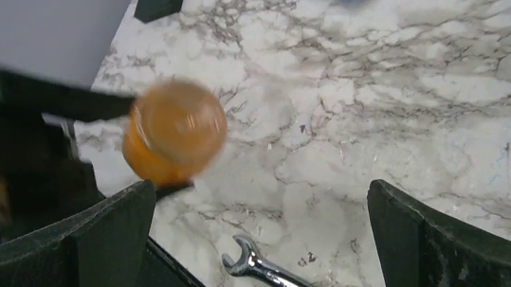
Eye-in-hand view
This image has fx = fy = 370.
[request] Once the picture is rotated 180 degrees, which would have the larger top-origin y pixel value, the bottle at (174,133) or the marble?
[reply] the marble
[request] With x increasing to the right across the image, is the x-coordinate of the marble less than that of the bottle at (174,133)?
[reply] no
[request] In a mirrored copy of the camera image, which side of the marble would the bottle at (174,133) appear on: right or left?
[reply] right
